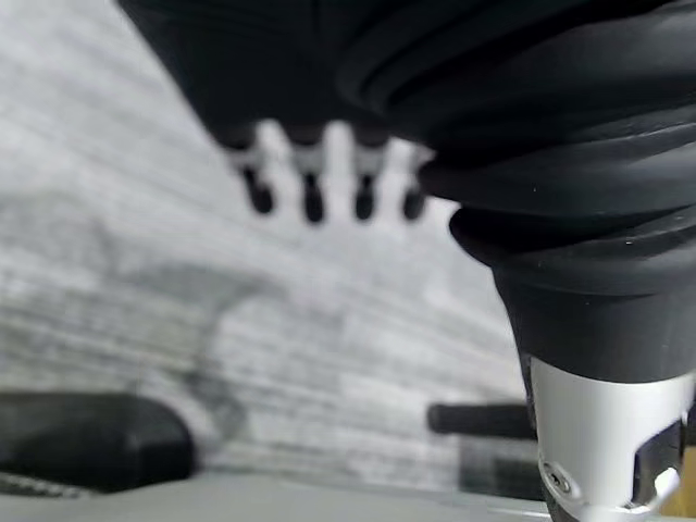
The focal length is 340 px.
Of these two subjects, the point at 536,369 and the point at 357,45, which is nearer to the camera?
the point at 357,45

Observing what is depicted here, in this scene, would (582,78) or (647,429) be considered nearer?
(582,78)

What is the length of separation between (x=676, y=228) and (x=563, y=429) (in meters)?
0.063

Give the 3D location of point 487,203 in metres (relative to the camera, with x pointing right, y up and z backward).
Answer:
(0.027, 0.015, -0.068)

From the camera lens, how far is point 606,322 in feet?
0.246

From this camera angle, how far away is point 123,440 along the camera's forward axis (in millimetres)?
236

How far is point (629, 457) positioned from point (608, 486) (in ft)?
0.046

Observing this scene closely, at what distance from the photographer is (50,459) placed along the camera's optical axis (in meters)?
0.212

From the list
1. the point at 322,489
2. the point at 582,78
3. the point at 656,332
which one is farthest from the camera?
the point at 322,489

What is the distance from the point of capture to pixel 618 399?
84 mm

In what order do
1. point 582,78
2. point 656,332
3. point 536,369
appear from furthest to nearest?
point 536,369
point 656,332
point 582,78

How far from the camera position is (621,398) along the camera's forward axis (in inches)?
3.29

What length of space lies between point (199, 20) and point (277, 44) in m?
0.015

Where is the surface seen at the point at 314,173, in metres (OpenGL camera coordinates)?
(-0.017, 0.045, -0.143)

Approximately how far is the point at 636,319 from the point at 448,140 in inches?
2.15

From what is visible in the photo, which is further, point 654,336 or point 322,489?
point 322,489

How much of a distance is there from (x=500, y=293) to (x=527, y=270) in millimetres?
19

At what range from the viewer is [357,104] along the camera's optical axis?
0.270ft

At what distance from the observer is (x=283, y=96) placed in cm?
8.6

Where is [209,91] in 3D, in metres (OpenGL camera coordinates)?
(-0.037, 0.048, -0.086)

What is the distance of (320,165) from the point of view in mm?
137

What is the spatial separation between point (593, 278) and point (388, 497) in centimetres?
13.9

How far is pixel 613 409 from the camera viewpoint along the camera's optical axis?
86 millimetres
